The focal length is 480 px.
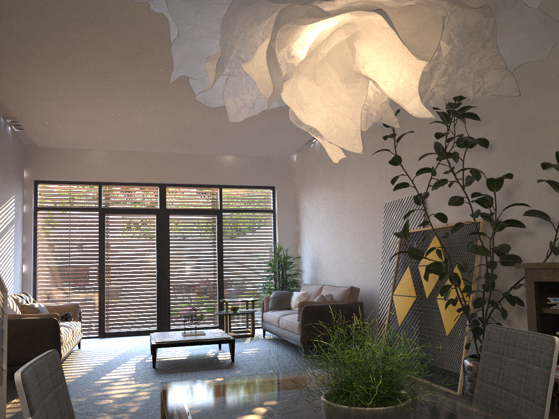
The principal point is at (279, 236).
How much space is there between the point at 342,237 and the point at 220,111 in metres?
2.76

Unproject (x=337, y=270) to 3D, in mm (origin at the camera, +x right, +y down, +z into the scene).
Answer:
(958, 570, 8040)

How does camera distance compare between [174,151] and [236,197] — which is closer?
[174,151]

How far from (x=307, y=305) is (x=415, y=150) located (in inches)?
97.2

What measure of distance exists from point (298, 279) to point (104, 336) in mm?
3884

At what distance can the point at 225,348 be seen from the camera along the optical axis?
7.35 meters

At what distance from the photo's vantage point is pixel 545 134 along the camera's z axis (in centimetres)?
391

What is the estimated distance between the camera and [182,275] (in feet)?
31.1

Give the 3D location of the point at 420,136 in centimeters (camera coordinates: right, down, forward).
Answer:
(165, -116, 564)

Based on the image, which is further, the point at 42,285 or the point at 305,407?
the point at 42,285

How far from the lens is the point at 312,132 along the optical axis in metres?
1.44

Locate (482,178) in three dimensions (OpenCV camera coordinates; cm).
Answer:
(194, -55, 462)

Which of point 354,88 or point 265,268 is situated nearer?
point 354,88

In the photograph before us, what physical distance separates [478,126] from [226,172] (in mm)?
5853

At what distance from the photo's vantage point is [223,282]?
9618 mm

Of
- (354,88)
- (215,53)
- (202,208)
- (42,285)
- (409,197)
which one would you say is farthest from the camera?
(202,208)

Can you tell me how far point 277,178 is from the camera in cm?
999

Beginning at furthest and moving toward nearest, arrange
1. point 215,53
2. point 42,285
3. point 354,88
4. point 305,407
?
point 42,285
point 305,407
point 215,53
point 354,88

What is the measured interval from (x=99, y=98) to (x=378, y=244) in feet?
13.6

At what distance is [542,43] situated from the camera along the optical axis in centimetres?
130

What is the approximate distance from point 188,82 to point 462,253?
145 inches

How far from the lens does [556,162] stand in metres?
3.80

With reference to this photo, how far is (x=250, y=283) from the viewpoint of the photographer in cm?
984
